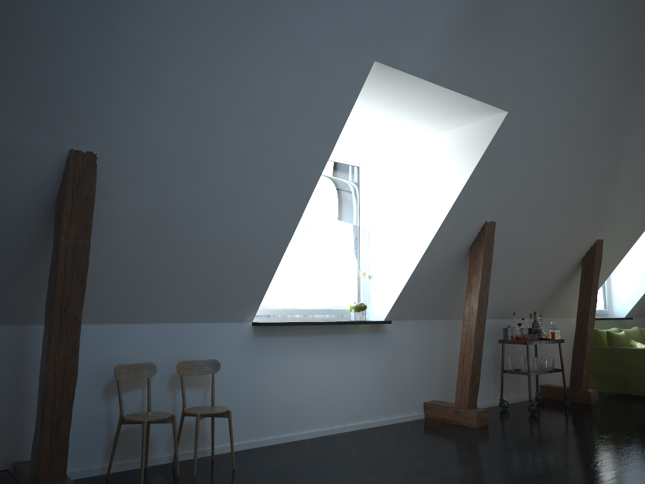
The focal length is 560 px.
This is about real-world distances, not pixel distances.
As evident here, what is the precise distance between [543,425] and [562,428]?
181mm

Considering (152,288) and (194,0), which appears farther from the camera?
(152,288)

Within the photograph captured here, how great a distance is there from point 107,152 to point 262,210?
3.59 ft

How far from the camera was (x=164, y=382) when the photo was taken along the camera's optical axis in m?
3.89

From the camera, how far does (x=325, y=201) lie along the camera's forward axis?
10.9 meters

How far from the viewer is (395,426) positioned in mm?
5084

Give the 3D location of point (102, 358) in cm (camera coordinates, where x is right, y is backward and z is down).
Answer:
(-144, -364, 76)

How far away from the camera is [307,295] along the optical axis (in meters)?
20.9

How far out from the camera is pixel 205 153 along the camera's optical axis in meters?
3.29

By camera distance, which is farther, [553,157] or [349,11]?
[553,157]

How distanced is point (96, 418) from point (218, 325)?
1.04 metres

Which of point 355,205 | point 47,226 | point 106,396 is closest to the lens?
point 47,226

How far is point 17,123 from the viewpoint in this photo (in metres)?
2.69

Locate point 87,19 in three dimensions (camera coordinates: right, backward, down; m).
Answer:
(-1.08, -2.58, -1.03)

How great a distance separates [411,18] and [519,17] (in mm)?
933

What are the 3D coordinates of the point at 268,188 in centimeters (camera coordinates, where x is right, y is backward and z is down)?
(-35, -367, -35)

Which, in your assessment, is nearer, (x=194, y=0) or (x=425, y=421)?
(x=194, y=0)

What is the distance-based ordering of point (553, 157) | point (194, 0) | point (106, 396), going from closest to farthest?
point (194, 0), point (106, 396), point (553, 157)

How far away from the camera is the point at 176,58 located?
288cm

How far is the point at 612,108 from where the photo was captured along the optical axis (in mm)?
5023

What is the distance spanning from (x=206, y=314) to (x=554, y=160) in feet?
11.0

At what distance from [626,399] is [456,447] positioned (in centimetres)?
354

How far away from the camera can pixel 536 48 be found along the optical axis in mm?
4104
